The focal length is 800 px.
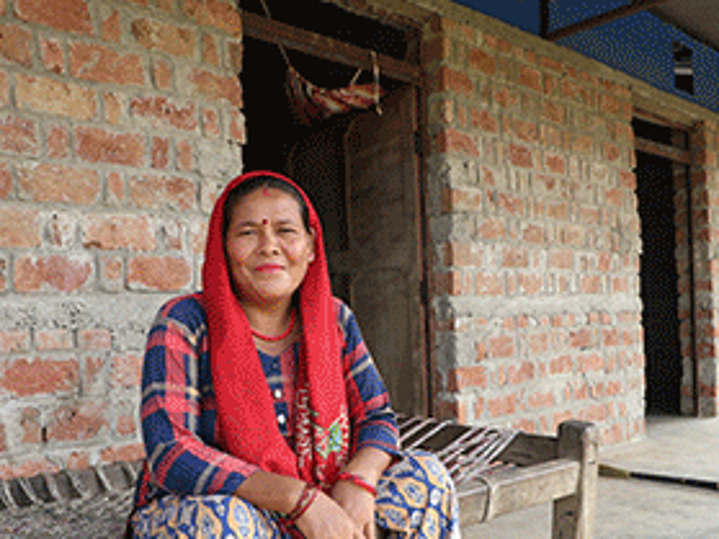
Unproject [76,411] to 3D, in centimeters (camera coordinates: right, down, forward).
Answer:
(-93, 46, 253)

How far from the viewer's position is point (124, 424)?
104 inches

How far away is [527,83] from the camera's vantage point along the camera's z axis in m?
4.53

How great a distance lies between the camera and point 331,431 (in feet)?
5.59

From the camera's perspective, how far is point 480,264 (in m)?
4.09

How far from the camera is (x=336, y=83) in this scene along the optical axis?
4598 millimetres

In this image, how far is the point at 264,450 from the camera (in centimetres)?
158

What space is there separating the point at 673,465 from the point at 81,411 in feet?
10.7

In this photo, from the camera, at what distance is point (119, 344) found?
105 inches

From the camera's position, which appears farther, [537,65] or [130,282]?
[537,65]

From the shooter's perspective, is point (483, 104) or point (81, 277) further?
point (483, 104)

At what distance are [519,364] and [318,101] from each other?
171 cm

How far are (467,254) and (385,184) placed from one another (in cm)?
56

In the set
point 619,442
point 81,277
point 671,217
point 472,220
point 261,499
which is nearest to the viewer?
point 261,499

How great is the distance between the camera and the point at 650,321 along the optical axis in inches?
284

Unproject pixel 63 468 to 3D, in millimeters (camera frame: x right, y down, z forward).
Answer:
(-954, 639, 2484)

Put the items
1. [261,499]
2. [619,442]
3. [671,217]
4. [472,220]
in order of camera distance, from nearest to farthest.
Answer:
[261,499]
[472,220]
[619,442]
[671,217]

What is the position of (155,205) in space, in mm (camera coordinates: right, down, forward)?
(-716, -223, 2786)

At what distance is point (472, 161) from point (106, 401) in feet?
7.46

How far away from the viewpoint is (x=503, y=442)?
2334mm

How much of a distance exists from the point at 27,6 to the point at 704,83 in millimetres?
5374

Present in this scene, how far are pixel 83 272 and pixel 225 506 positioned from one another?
4.72ft
